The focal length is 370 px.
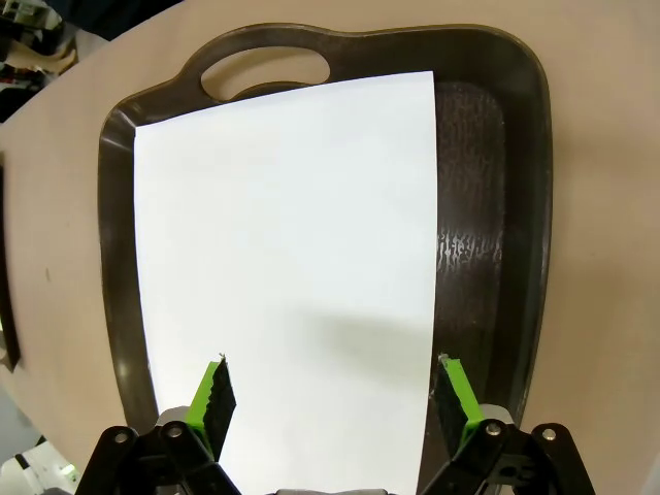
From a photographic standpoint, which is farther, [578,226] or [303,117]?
[303,117]

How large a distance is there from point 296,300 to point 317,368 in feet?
0.134

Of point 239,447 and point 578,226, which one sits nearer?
point 578,226

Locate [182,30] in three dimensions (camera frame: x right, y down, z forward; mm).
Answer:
(-111, -170, 223)

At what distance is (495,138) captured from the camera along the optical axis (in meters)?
0.144

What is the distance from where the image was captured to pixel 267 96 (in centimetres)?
19.2

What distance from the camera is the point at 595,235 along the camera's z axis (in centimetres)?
13.2

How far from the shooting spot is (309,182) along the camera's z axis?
0.620 feet

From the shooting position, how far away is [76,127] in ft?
0.976

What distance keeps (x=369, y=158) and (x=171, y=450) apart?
14.8 cm

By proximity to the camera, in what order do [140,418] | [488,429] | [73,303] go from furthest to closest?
[73,303] → [140,418] → [488,429]

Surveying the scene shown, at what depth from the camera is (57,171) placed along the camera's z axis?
32.5 centimetres

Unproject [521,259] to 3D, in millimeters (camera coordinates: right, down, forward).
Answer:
(80, 0, 142)

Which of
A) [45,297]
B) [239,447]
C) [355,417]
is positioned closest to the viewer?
[355,417]

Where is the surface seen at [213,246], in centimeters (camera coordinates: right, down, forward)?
(-7.3, -0.8, 22.3)

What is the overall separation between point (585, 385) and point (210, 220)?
8.95 inches

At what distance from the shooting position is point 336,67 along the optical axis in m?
0.163

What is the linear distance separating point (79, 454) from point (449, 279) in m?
0.597

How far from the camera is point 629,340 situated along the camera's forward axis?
127mm

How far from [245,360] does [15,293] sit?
0.505 m

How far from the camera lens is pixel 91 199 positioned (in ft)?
0.964

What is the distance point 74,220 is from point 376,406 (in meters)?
0.333
